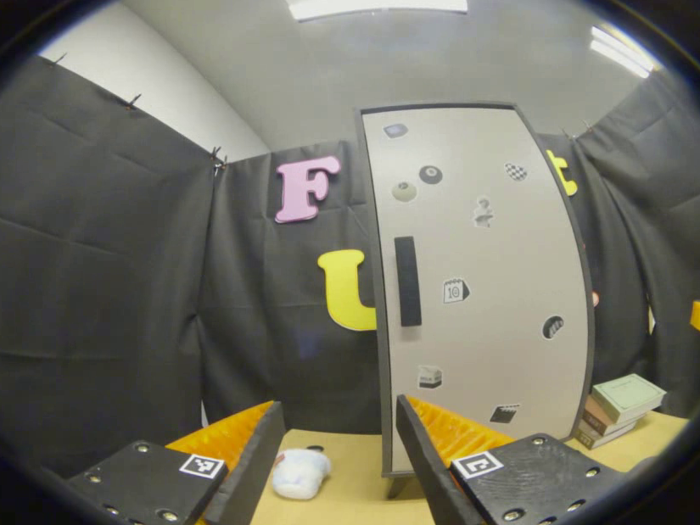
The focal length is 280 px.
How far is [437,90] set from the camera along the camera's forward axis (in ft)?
6.066

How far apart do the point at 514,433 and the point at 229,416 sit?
1030 mm

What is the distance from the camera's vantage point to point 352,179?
1.099 meters

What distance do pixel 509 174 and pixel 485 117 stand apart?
17.7cm

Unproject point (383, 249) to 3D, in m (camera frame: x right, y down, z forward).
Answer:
(0.056, -0.024, 0.446)

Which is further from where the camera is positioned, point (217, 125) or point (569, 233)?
point (217, 125)

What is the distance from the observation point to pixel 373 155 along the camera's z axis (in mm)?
504

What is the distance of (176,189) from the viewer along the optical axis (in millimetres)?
997

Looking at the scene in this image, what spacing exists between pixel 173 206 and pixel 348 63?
187.6 centimetres

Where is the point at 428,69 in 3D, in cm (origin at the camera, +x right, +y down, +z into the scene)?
(66.6, -180.7, 162.2)

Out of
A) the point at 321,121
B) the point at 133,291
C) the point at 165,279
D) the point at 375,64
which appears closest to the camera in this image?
the point at 133,291

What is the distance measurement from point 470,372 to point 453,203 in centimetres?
31.5

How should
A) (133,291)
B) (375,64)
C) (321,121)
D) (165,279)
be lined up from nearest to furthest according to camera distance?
(133,291) < (165,279) < (375,64) < (321,121)

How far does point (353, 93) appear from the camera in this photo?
202.6 cm

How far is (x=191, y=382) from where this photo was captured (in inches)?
32.91

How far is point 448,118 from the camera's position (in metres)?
0.486

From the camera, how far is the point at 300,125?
246.5cm

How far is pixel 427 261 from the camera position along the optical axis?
1.374 ft

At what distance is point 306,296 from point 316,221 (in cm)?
33.8

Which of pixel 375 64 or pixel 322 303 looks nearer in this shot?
pixel 322 303

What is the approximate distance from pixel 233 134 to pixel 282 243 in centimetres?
180.5

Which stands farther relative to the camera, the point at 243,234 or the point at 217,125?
the point at 217,125

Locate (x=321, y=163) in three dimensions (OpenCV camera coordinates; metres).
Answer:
(-0.128, -0.511, 1.148)
